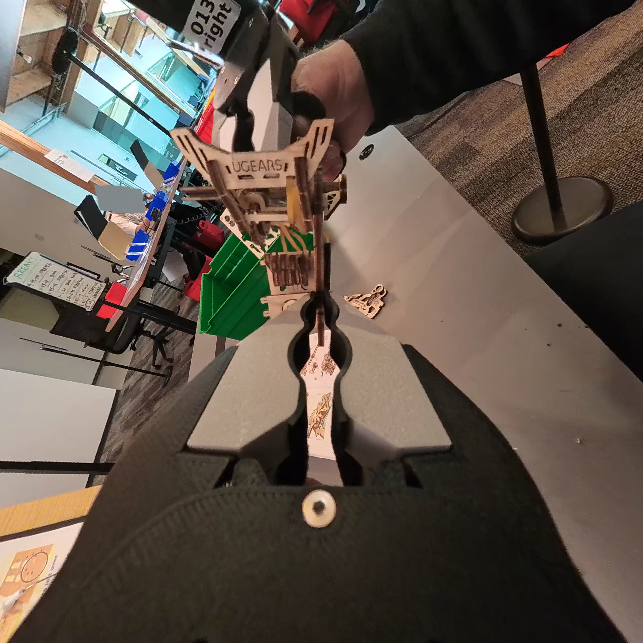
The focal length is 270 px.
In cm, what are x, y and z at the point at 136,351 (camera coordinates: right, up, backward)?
(-316.7, -51.8, -460.9)

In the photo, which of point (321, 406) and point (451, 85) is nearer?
point (451, 85)

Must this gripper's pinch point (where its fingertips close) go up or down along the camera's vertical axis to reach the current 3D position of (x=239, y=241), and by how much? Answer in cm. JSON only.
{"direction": "up", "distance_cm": 17.2}

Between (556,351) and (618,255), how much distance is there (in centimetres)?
9.4

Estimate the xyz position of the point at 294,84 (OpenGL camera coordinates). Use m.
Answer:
(-0.021, 0.183, -0.208)

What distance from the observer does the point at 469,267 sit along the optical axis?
0.984ft

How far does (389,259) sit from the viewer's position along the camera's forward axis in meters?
0.389

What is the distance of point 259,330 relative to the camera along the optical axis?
0.102 metres

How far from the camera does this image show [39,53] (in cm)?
471.0

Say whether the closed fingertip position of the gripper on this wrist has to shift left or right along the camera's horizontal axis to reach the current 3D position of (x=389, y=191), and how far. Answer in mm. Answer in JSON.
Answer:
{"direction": "right", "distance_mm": 112}

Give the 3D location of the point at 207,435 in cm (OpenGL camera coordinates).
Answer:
(-2.8, -2.8, -6.6)

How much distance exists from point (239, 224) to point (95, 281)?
1848 millimetres

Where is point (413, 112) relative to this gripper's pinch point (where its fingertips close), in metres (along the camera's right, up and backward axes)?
(0.093, 0.197, -0.122)

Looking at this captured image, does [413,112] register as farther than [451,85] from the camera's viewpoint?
Yes

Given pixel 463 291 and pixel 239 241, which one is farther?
pixel 239 241

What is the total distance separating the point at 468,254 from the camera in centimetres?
30.7

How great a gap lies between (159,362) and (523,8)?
3.967 metres

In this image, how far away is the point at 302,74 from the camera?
0.210 metres

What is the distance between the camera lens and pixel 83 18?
4571 millimetres

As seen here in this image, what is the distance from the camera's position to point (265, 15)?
0.190 meters

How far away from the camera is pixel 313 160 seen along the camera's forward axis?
0.098m

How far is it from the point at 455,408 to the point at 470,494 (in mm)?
22

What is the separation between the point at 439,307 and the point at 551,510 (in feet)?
0.629

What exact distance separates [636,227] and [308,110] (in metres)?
0.286

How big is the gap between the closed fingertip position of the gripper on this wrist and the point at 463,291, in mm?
212

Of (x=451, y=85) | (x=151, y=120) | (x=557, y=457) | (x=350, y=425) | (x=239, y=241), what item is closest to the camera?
(x=350, y=425)

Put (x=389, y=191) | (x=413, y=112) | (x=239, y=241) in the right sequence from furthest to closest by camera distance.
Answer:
1. (x=239, y=241)
2. (x=389, y=191)
3. (x=413, y=112)
